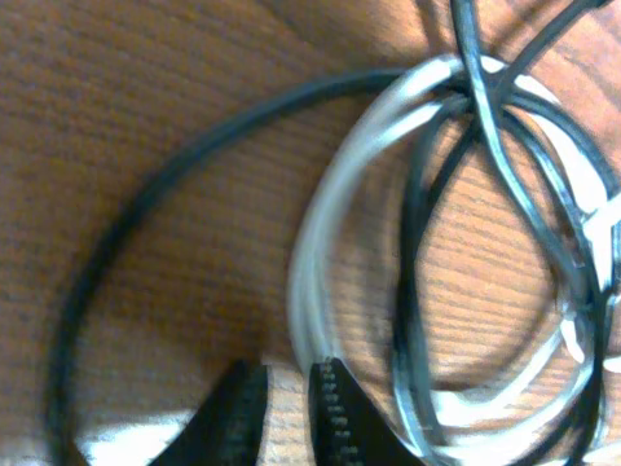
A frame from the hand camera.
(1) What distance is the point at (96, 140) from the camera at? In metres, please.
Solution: I'd say 0.073 m.
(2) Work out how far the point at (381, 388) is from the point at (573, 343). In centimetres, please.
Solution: roughly 7.8 cm
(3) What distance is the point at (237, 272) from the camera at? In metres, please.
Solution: It's roughly 0.090 m from the lens.
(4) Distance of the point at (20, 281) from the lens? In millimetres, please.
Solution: 72 mm.
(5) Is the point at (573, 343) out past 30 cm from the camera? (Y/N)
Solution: N
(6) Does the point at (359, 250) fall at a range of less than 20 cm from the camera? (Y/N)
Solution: Y
